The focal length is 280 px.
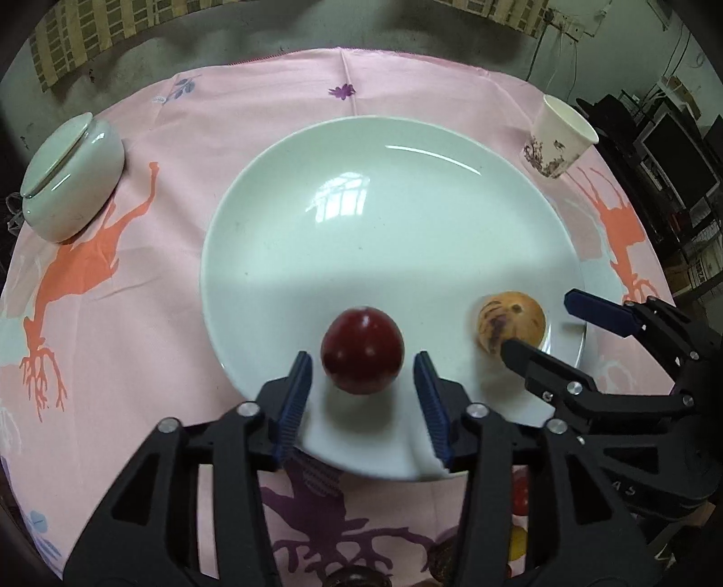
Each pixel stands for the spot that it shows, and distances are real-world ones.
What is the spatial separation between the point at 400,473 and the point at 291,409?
0.206 feet

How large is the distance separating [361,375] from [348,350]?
12mm

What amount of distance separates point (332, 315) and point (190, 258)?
10.7 cm

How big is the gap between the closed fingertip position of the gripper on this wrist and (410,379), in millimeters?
37

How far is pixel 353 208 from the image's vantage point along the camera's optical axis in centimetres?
19.2

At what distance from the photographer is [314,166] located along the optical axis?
19.2cm

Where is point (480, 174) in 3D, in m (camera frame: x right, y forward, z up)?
(0.104, 0.214, 0.099)

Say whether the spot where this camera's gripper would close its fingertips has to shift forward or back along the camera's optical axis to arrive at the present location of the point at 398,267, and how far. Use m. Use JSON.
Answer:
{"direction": "forward", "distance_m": 0.047}

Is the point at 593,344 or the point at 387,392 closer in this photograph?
the point at 387,392

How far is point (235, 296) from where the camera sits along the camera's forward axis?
5.62 inches

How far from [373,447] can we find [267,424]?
6.9 cm

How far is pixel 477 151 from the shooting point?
0.680 ft

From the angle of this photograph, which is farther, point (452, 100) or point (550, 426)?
point (452, 100)

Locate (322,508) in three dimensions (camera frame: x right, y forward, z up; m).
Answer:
(-0.021, 0.116, -0.122)

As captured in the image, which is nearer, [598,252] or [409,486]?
[409,486]

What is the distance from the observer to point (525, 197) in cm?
19.8

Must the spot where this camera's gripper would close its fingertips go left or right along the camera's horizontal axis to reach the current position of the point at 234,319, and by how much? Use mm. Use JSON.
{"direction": "left", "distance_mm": 66}

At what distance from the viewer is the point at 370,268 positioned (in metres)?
0.175

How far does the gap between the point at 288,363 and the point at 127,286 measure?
0.139 m

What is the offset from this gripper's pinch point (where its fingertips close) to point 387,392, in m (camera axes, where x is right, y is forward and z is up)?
(0.014, 0.013, -0.023)

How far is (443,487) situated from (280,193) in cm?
21.8

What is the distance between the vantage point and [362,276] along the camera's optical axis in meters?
0.172

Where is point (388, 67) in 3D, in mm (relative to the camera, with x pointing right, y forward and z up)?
(37, 294, 304)

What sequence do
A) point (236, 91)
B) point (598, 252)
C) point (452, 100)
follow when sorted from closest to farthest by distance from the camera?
point (598, 252) → point (236, 91) → point (452, 100)

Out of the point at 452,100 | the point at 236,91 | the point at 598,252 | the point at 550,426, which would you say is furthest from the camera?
the point at 452,100

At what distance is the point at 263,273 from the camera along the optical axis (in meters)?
0.162

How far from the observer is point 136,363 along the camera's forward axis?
0.131 meters
